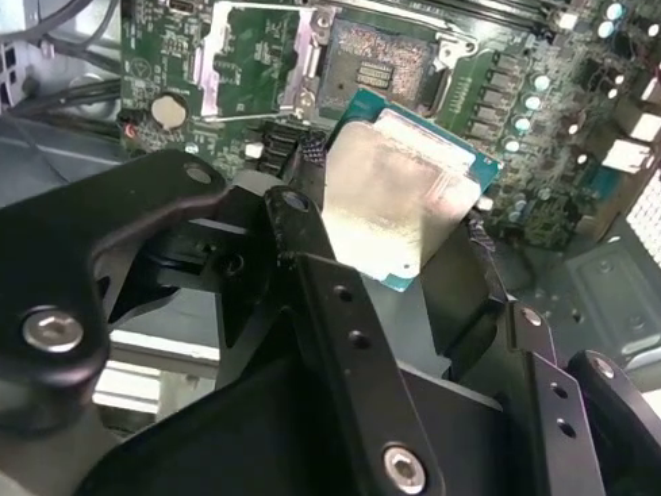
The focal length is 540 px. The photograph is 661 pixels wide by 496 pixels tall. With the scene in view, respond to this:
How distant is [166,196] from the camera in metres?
0.09

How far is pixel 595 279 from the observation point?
0.30 metres

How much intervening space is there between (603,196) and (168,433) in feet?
1.10

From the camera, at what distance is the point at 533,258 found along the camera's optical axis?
35.5cm

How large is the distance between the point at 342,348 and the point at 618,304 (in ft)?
0.82

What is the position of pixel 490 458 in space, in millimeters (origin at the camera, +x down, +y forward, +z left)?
(31, 79, -24)

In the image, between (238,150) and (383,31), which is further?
(238,150)

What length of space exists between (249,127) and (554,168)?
0.19 meters

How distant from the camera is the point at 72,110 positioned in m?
0.35

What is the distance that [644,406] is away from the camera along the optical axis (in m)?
0.10

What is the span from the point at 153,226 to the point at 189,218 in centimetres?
1.1

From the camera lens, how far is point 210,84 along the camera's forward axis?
0.27 meters

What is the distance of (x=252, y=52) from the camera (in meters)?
0.30

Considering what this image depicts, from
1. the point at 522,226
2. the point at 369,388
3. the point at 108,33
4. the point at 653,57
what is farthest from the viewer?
the point at 522,226

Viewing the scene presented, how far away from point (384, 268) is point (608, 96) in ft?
0.70

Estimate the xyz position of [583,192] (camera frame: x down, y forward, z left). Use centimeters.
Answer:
(-3.6, 34.2, -16.4)

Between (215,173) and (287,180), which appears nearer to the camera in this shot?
(215,173)

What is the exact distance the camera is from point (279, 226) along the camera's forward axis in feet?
0.33

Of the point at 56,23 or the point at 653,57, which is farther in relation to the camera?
the point at 653,57

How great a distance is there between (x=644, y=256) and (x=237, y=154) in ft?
0.81

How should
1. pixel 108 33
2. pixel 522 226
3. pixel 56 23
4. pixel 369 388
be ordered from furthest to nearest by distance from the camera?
pixel 522 226, pixel 108 33, pixel 56 23, pixel 369 388

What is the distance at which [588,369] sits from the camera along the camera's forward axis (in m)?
0.11

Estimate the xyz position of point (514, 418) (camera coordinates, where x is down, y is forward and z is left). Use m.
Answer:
(0.028, 0.087, -0.030)
